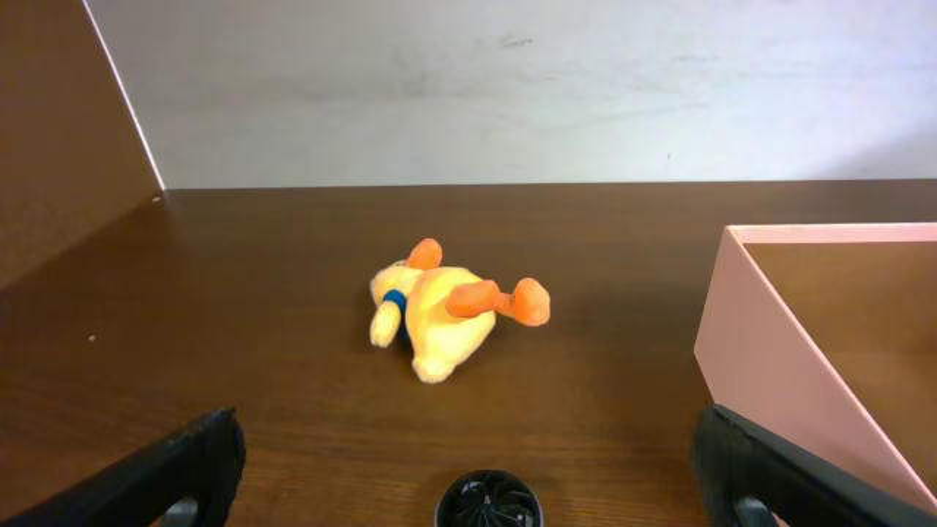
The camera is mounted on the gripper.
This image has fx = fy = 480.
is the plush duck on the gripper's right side no
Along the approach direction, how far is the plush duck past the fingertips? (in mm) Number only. 204
